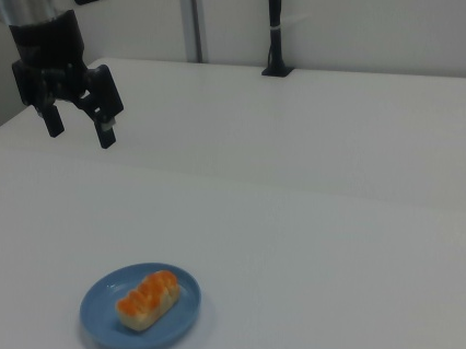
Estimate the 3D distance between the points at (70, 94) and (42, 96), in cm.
5.4
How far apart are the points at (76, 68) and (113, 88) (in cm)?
4.8
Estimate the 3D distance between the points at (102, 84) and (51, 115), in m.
0.126
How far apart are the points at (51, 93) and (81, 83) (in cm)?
5.7
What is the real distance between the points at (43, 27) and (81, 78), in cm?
7.0
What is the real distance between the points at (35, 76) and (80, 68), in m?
0.072
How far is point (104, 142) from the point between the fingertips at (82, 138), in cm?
5.1
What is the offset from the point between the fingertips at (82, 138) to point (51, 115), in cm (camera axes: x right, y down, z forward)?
-4.1, -3.0, 0.7
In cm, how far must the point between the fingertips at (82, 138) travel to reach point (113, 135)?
5.6
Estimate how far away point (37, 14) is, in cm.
71.0
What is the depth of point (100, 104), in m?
0.767
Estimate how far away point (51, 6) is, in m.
0.712
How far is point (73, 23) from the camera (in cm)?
75.0
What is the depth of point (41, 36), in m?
0.730
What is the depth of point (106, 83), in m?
0.765
